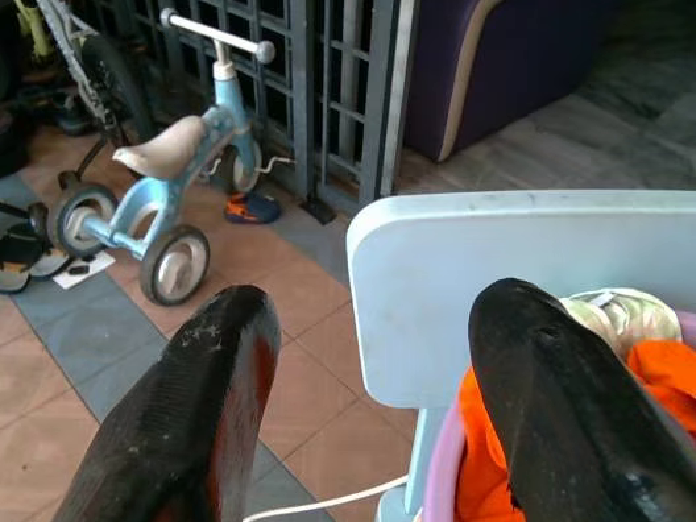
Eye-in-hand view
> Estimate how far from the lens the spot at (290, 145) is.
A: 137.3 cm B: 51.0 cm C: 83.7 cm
A
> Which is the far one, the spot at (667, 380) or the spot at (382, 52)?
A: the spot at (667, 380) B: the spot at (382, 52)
B
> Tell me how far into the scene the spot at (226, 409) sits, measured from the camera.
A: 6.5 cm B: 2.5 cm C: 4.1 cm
A
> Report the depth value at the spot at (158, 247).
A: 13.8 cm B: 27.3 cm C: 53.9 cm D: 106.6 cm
D
